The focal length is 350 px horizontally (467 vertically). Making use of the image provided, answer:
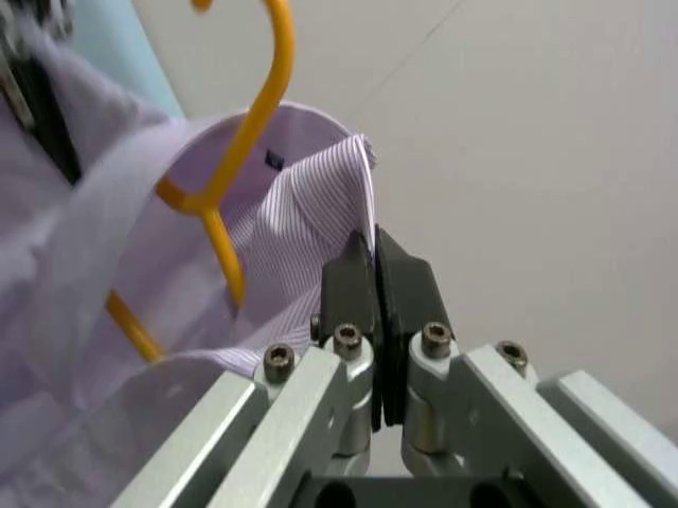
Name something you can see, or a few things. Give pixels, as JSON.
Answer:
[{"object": "hanger", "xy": [252, 132]}, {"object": "shirt", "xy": [307, 200]}]

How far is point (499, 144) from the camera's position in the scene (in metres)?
0.59

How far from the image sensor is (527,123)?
1.920 feet

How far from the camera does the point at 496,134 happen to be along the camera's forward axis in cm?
59.2
